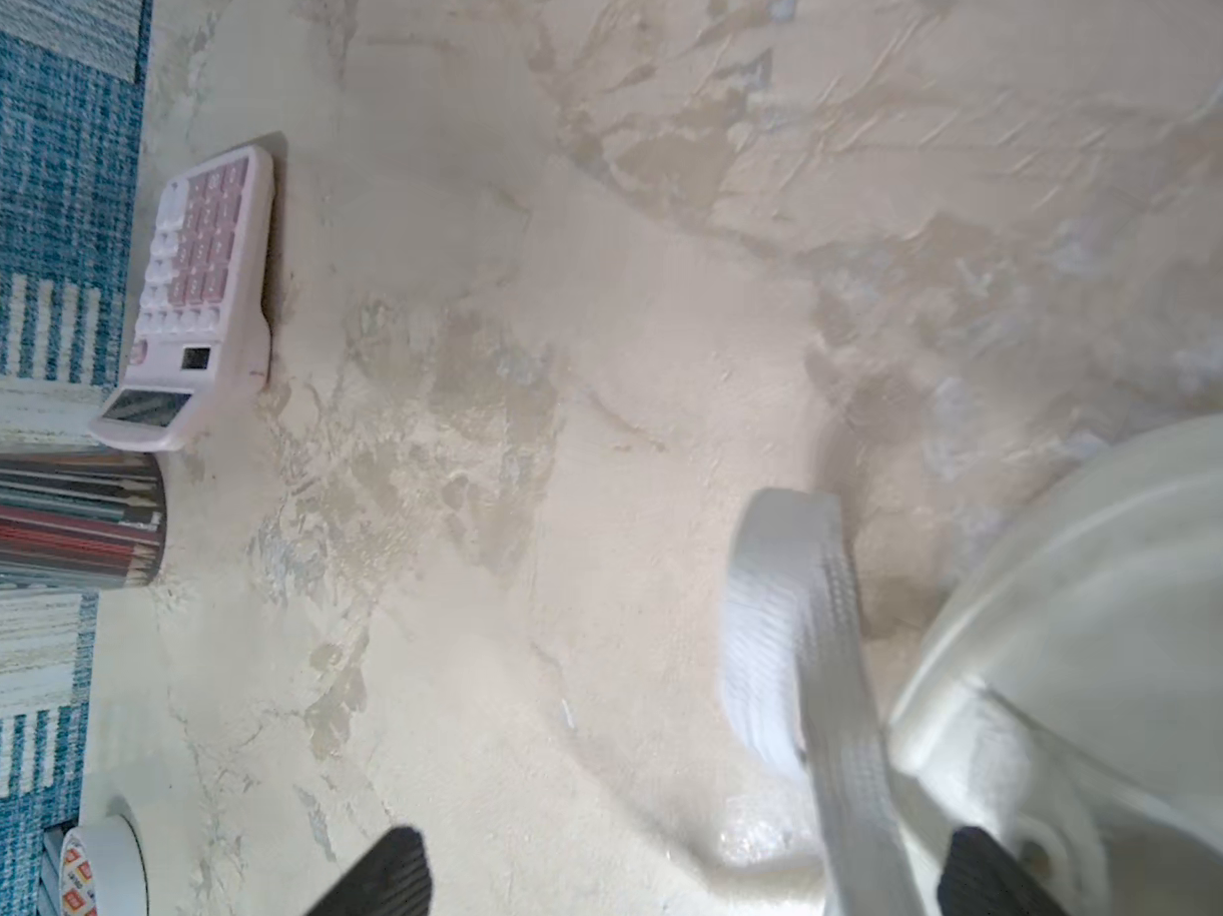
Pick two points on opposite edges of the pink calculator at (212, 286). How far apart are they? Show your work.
Real size: about 14.1 cm
Edge pixels: (163, 449), (256, 147)
Apparent size = sqrt((256 - 163)^2 + (449 - 147)^2) = 316 px
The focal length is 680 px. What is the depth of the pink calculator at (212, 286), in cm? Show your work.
Depth = focal length * real size / apparent size = 680 * 14.1 / 316 = 30.3 cm
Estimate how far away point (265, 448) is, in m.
0.342
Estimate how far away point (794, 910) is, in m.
0.176
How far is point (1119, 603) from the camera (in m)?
0.095
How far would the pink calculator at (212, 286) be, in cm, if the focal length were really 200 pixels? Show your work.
Depth = focal length * real size / apparent size = 200 * 14.1 / 316 = 8.9 cm
